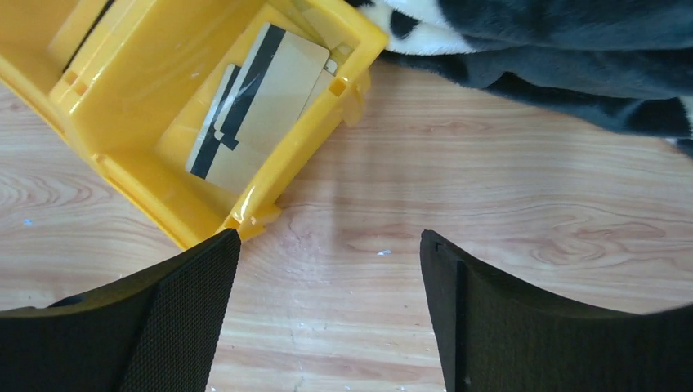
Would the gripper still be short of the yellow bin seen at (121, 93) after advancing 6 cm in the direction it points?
yes
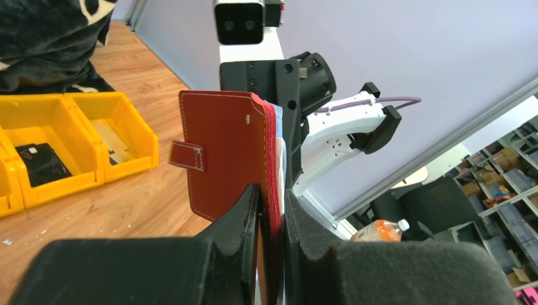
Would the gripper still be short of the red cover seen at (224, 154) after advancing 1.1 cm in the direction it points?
yes
